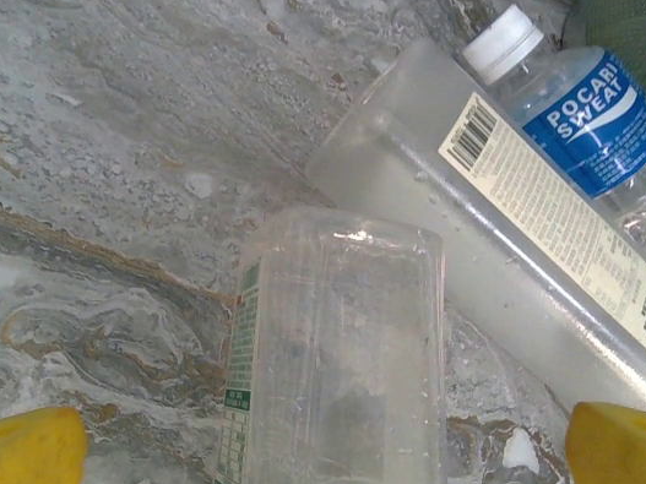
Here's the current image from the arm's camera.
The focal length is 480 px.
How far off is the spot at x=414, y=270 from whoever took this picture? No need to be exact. 142mm.
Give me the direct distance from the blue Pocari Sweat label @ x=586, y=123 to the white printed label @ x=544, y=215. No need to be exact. 62mm.
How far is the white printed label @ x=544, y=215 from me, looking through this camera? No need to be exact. 169mm.
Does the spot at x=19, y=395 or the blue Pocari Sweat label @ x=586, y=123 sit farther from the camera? The blue Pocari Sweat label @ x=586, y=123.
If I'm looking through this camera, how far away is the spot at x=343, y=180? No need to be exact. 173mm.
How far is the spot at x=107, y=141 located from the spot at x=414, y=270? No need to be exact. 115mm.
